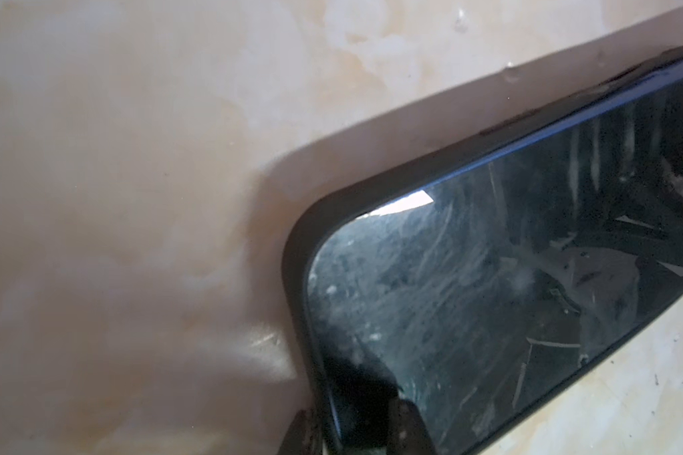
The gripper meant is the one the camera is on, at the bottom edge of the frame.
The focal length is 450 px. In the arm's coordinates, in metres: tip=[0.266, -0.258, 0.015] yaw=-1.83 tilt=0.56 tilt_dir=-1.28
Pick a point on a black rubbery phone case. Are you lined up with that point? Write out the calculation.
Black rubbery phone case: pixel (298, 284)
Going straight down, the gripper lands at: (348, 439)
Error right in the picture ≈ -0.013 m
Error up in the picture ≈ 0.036 m
Picture right, in the arm's axes = (cos(yaw), sin(yaw)) = (cos(-1.83), sin(-1.83)) = (-0.256, -0.967)
Picture up, in the arm's axes = (-sin(yaw), cos(yaw)) = (0.967, -0.256)
Move = error right × picture right + error up × picture up = -0.013 × (-0.256, -0.967) + 0.036 × (0.967, -0.256) = (0.038, 0.003) m
Target = tip + move = (0.266, -0.258) + (0.038, 0.003) = (0.304, -0.255) m
Length of the move = √(0.038² + 0.003²) = 0.038 m
Lined up (within 0.02 m)? 0.038 ≥ 0.02, so no
